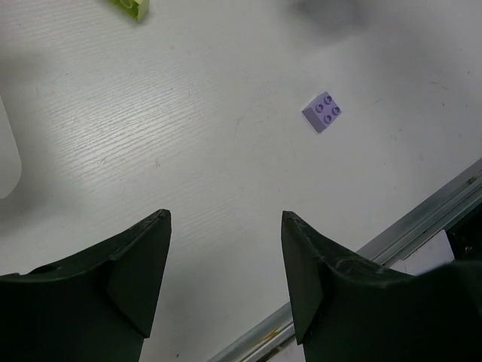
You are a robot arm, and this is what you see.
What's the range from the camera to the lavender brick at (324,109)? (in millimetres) 342
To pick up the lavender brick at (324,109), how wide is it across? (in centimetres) 3.6
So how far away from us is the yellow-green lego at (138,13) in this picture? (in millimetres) 285
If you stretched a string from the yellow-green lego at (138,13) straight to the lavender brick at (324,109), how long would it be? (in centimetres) 22.1
